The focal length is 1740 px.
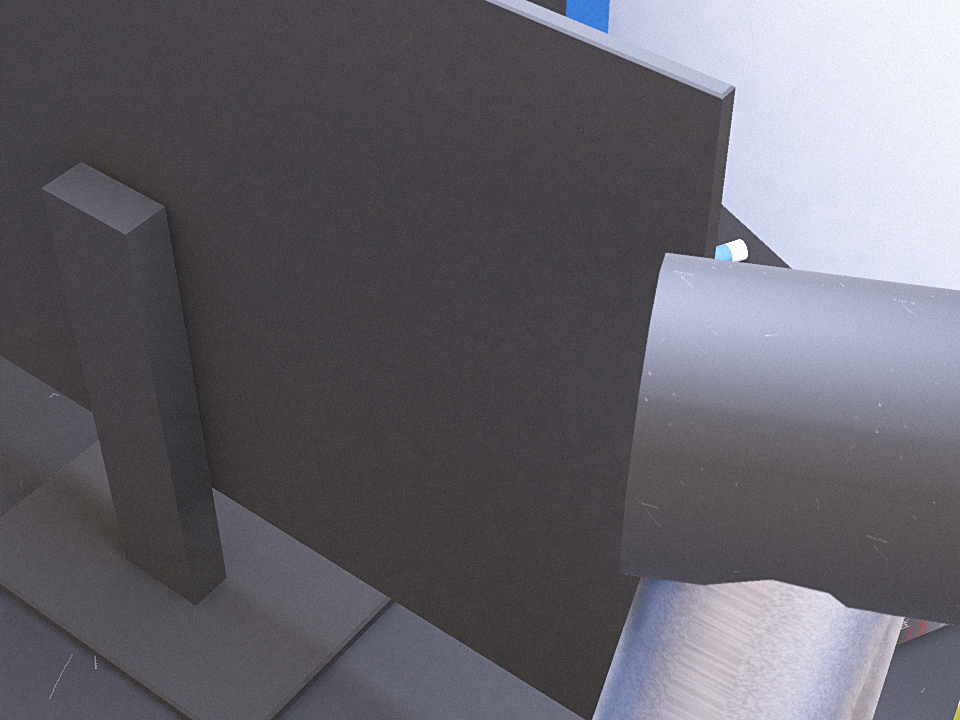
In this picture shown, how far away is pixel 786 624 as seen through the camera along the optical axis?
0.443 metres

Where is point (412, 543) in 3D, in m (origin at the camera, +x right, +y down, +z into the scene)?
(-0.032, 0.088, 0.832)

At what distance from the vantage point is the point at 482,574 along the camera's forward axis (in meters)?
0.807

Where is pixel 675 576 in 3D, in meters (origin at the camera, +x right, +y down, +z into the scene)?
(0.050, 0.056, 0.447)

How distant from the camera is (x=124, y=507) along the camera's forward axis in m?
0.951

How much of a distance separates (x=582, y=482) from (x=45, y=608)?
0.389 m

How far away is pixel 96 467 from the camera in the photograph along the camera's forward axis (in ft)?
3.418

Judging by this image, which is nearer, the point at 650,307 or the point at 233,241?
the point at 650,307

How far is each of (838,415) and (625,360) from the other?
0.781 feet

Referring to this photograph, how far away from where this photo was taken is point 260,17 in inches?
26.43

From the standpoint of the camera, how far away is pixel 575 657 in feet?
2.619

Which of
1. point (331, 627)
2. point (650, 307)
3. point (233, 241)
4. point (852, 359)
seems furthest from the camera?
point (331, 627)

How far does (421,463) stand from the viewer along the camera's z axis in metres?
0.785

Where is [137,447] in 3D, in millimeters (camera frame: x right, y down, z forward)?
(-177, 45, 897)

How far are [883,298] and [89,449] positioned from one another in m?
0.705

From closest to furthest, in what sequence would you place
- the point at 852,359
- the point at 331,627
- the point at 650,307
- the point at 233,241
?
the point at 852,359, the point at 650,307, the point at 233,241, the point at 331,627

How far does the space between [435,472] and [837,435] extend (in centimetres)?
38.1

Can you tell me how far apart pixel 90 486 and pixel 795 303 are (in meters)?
0.678

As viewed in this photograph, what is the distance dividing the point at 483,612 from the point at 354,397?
125mm

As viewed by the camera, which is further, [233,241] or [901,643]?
[901,643]

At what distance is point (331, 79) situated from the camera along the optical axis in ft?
2.185

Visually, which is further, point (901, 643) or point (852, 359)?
point (901, 643)

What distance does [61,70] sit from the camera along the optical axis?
78.4 cm
